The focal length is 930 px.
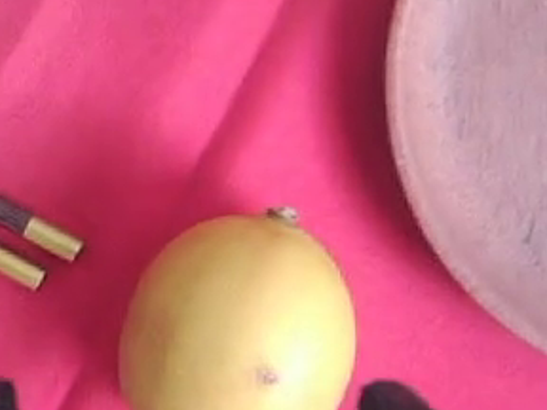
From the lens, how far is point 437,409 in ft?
0.828

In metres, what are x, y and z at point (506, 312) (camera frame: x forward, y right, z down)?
(0.235, 0.056, 0.026)

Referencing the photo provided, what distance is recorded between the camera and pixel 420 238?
0.818ft

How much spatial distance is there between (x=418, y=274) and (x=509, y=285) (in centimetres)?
2.3

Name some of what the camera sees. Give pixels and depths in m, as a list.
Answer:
- lemon (238, 346): 0.194 m

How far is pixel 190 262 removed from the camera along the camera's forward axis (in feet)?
0.669

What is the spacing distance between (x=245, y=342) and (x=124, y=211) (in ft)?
0.217

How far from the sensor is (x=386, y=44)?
245 millimetres

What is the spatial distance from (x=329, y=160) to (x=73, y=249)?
2.79 inches

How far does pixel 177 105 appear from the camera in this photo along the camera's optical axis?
0.801 ft

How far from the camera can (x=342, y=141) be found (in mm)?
247

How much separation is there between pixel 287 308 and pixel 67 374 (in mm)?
79

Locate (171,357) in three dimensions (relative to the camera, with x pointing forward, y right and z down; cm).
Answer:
(19.9, -2.2, 3.3)

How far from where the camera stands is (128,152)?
0.801ft

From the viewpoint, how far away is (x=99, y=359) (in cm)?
24.6
